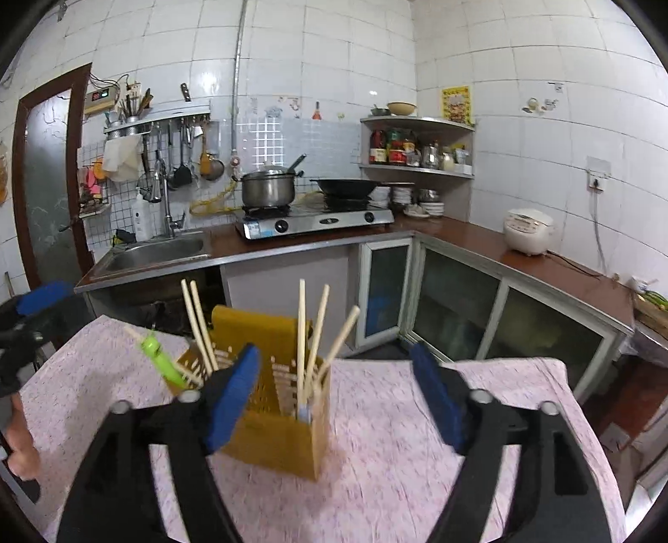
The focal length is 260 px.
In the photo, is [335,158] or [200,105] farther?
[335,158]

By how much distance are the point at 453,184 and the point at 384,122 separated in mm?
625

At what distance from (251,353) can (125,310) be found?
108.5 centimetres

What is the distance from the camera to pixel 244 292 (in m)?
0.993

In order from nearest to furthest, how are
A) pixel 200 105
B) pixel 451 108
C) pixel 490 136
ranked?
pixel 200 105 < pixel 490 136 < pixel 451 108

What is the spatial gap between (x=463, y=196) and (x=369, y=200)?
72.0 cm

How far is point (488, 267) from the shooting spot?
35.49 inches

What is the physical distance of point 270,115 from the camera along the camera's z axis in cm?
124.8

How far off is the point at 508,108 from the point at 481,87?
25.1cm

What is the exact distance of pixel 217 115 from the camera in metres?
1.105

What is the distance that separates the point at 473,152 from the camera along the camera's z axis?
137.1cm

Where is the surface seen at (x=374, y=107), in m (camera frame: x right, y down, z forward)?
(0.278, -1.136, 1.526)

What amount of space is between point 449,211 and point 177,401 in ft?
6.171

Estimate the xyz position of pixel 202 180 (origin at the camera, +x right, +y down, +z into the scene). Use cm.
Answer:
(-69.2, -47.9, 118.2)

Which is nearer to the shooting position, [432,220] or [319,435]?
[319,435]

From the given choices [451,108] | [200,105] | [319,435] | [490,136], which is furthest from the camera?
[451,108]

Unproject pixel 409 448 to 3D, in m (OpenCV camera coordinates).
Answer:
(0.093, 0.217, 0.256)

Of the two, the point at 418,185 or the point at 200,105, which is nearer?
the point at 200,105

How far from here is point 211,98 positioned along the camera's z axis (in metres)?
1.053

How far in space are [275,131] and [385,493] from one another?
1559 mm

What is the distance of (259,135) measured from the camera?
1.262 m

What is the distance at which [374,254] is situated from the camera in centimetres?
118.2

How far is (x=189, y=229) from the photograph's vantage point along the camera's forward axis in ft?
4.011
